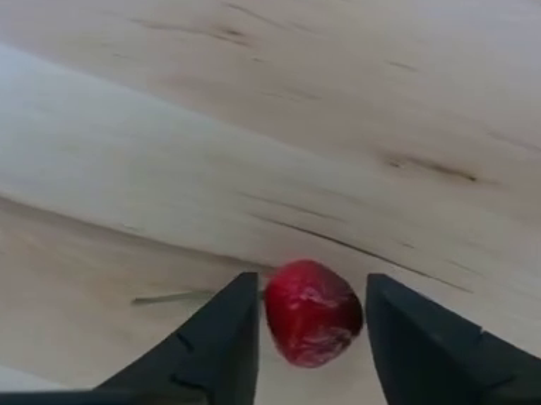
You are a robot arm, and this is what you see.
width across the small red berry - 2.4 cm
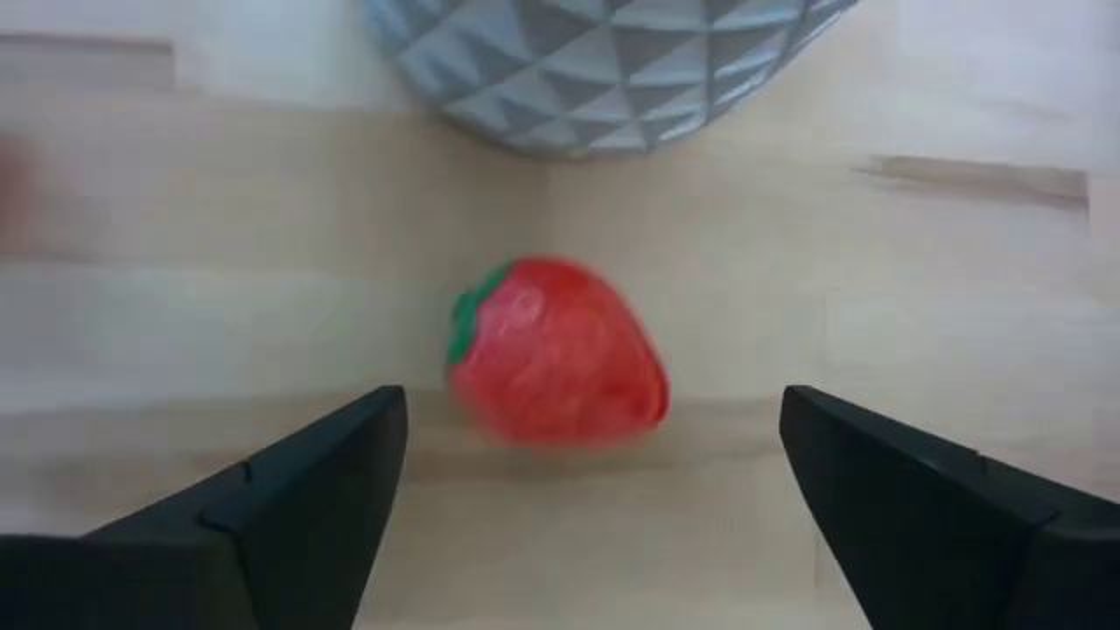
width across the red toy strawberry - 4.4 cm
